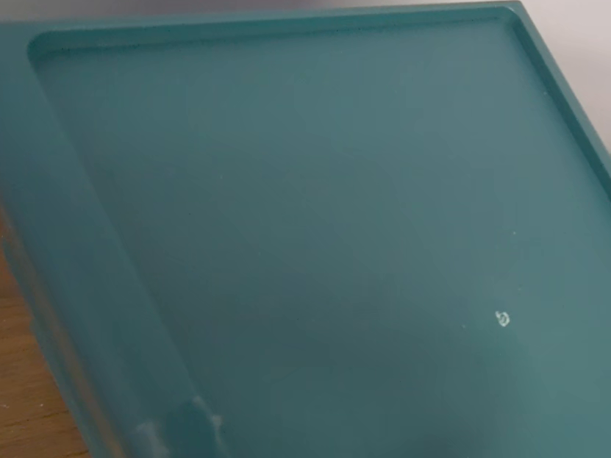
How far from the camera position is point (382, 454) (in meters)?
0.11

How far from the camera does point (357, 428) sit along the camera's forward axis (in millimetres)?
110

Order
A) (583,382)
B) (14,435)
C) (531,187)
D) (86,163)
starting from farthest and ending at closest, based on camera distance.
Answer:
(14,435) → (531,187) → (583,382) → (86,163)

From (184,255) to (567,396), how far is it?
0.11 metres

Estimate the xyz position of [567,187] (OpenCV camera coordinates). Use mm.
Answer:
(98, -15, 169)

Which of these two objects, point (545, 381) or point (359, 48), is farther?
point (359, 48)

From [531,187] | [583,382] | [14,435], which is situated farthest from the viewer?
[14,435]

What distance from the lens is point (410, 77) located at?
160 millimetres

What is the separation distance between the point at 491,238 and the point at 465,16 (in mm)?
85

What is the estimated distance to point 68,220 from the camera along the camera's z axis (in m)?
0.10

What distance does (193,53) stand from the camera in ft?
0.44

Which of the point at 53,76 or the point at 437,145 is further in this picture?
the point at 437,145

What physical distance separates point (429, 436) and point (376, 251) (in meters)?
0.05

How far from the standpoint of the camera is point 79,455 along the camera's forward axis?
290mm

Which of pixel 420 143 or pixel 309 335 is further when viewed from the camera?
pixel 420 143

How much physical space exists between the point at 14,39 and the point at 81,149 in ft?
0.07

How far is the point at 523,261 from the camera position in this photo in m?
0.15

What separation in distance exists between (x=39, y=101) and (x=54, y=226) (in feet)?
0.08

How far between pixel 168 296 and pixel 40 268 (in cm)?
2.2

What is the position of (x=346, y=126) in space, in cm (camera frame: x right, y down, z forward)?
(1.3, -2.7, 14.3)

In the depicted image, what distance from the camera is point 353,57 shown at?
0.503 ft

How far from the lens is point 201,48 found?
0.14 m

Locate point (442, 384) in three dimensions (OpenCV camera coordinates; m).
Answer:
(0.035, 0.038, 0.121)
